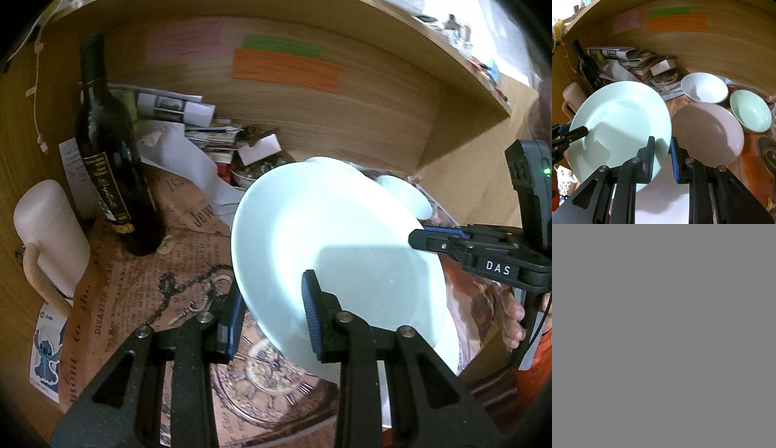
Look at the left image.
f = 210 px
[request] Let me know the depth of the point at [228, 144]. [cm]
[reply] 29.6
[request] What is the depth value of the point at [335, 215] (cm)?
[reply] 16.4
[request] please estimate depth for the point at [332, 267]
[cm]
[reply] 13.9
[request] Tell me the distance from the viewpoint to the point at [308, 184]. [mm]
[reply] 162
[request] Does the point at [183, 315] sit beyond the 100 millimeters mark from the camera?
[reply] yep
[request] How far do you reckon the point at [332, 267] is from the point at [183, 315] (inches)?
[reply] 6.5
